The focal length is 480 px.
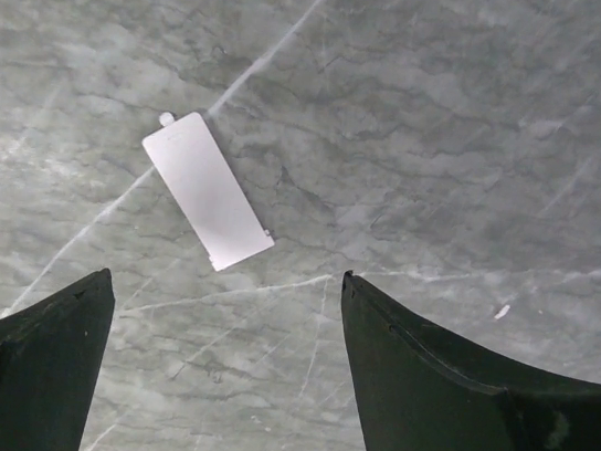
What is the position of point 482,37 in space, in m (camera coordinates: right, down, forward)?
(0.062, -0.065, 0.174)

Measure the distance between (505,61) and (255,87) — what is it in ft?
0.293

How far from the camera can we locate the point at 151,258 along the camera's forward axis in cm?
19.1

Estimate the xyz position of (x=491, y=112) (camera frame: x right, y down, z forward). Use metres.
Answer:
(0.070, -0.042, 0.186)

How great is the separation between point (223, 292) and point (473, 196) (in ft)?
0.358

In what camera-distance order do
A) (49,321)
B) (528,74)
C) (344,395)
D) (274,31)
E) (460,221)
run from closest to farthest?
(49,321) < (274,31) < (528,74) < (460,221) < (344,395)

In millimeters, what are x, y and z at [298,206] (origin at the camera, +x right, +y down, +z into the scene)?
(-1, -8, 191)

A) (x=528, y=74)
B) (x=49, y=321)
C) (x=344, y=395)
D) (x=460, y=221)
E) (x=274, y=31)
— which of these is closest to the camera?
(x=49, y=321)

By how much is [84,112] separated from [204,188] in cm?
5.1

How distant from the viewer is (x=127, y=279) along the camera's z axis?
0.635ft

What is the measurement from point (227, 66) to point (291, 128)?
32 millimetres

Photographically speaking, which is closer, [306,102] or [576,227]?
[306,102]

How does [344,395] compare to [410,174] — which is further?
[344,395]

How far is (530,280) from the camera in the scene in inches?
8.77

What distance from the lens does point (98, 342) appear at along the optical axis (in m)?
0.132

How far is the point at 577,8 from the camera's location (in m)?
0.175

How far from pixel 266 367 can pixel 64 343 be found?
130 millimetres

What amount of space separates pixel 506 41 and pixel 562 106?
1.38 inches

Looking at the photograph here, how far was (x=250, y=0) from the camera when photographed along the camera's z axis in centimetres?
15.7

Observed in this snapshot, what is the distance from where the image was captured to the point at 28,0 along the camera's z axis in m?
0.146

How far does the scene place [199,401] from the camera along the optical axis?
22.7 cm

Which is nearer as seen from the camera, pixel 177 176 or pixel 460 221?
pixel 177 176

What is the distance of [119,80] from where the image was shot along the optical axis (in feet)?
0.527
